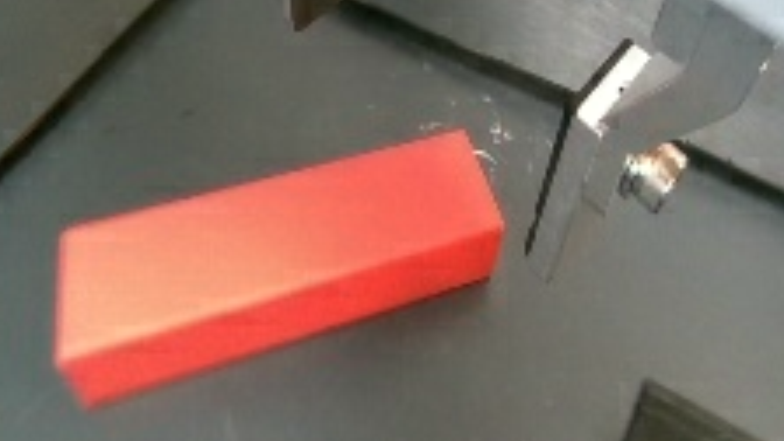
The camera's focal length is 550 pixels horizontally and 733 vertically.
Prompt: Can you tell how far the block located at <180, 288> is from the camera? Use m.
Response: 0.179

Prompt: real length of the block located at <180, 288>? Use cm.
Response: 15.0

